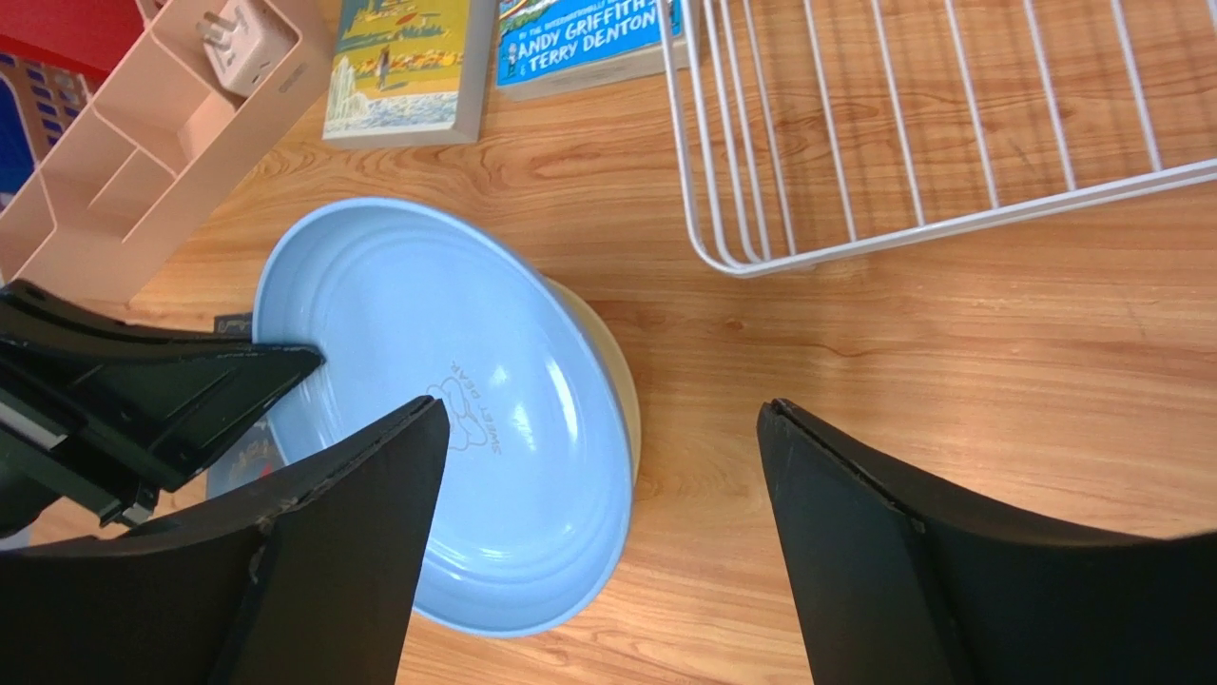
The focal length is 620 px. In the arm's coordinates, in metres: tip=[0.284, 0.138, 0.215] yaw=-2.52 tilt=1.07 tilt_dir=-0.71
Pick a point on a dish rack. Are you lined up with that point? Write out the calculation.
Dish rack: at (894, 122)
Spot straight below the gripper: (750, 417)
Gap right in the image ≈ 0.080 m
Gap up in the image ≈ 0.152 m
Image right, in the arm's axes = (cos(yaw), sin(yaw)) = (cos(-2.52), sin(-2.52)) = (-0.813, -0.582)
Image up, in the arm's axes = (-sin(yaw), cos(yaw)) = (0.582, -0.813)
Move = gap right * image right + gap up * image up = 0.080 * (-0.813, -0.582) + 0.152 * (0.582, -0.813) = (0.023, -0.170) m
New position = tip + move = (0.284, 0.138) + (0.023, -0.170) = (0.307, -0.032) m
Distance to move = sqrt(0.023^2 + (-0.170)^2) = 0.172 m
Lined up (within 0.02 m)? 0.172 >= 0.02, so no
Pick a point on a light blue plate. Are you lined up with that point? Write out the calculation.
Light blue plate: at (395, 288)
Spot straight below the gripper: (750, 417)
Gap right in the image ≈ -0.124 m
Gap up in the image ≈ 0.056 m
Image right, in the arm's axes = (cos(yaw), sin(yaw)) = (cos(-2.52), sin(-2.52)) = (-0.813, -0.582)
Image up, in the arm's axes = (-sin(yaw), cos(yaw)) = (0.582, -0.813)
Move = gap right * image right + gap up * image up = -0.124 * (-0.813, -0.582) + 0.056 * (0.582, -0.813) = (0.133, 0.027) m
New position = tip + move = (0.284, 0.138) + (0.133, 0.027) = (0.417, 0.165) m
Distance to move = sqrt(0.133^2 + 0.027^2) = 0.136 m
Lined up (within 0.02 m)? 0.136 >= 0.02, so no
